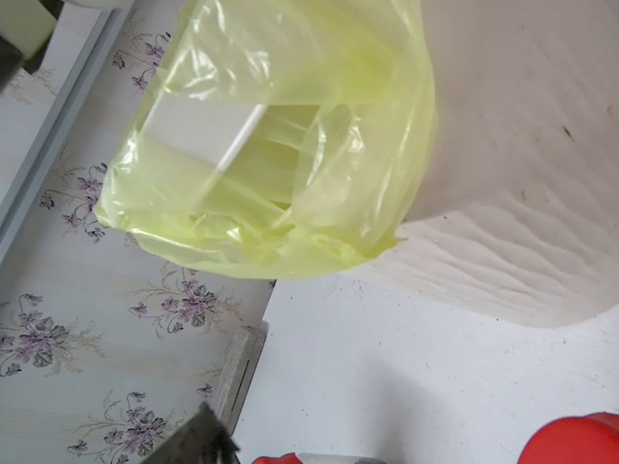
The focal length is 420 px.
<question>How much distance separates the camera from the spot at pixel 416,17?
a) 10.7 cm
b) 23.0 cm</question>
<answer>a</answer>
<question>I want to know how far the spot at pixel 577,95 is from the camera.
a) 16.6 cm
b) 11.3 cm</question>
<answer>a</answer>
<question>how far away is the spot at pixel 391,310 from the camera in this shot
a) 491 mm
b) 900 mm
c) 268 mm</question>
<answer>a</answer>
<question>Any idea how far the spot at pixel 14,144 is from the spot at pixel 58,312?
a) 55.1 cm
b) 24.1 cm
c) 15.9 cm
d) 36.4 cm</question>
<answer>b</answer>
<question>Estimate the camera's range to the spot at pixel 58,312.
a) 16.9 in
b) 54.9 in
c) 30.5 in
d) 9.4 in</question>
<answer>c</answer>
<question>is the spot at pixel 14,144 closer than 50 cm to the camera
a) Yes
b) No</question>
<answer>b</answer>
